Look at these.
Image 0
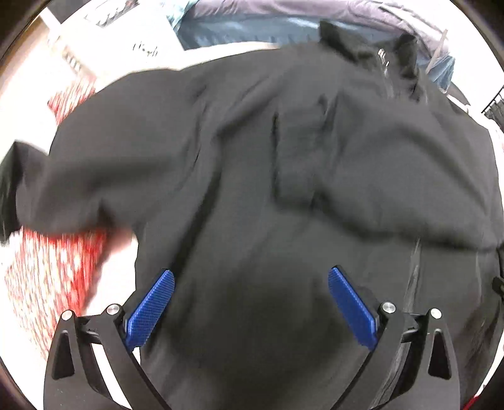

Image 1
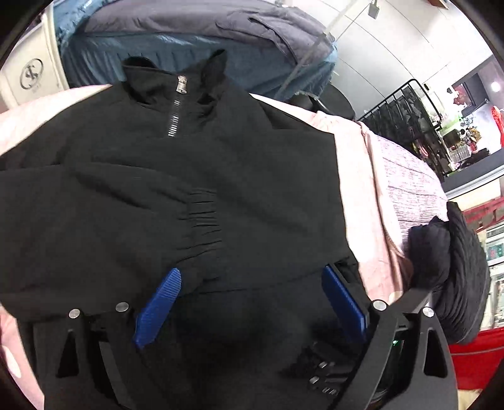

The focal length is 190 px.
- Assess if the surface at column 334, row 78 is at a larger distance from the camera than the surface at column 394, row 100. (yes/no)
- Yes.
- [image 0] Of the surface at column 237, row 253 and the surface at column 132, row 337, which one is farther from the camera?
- It would be the surface at column 237, row 253.
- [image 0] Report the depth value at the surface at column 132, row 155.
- Roughly 148 mm from the viewpoint.
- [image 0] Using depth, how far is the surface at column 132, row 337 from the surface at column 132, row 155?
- About 150 mm, straight-line.
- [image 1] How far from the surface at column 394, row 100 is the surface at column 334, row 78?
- Roughly 389 mm.
